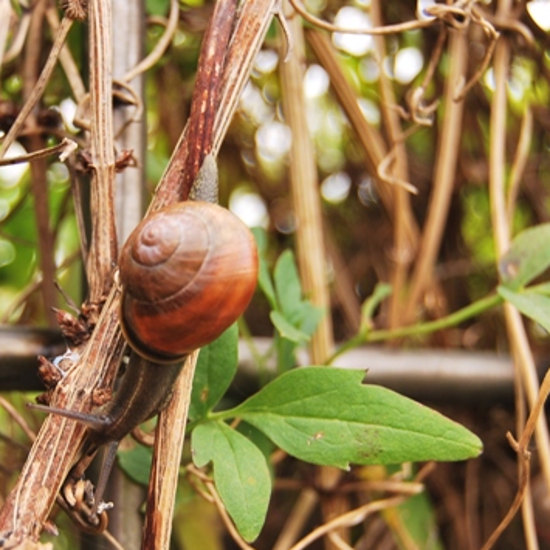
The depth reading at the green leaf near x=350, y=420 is 0.156 meters.
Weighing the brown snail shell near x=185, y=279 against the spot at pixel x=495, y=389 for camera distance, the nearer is the brown snail shell near x=185, y=279.
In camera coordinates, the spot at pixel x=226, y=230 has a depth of 0.146 meters.
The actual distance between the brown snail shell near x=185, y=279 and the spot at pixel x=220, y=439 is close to 0.028 meters.
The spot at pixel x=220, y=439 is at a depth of 0.159 meters.
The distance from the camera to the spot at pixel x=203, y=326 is 0.147 meters.
